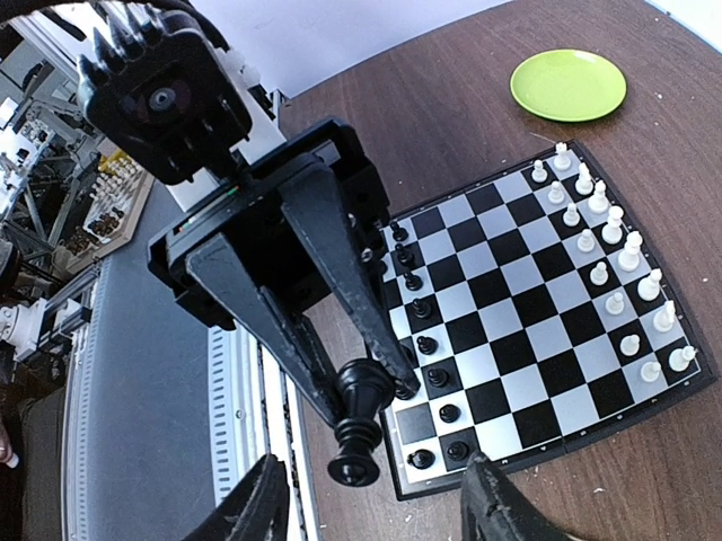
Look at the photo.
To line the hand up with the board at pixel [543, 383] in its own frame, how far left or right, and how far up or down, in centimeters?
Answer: right 13.7 cm, down 10.6 cm
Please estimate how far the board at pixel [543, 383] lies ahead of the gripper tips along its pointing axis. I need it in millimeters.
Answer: about 150 mm
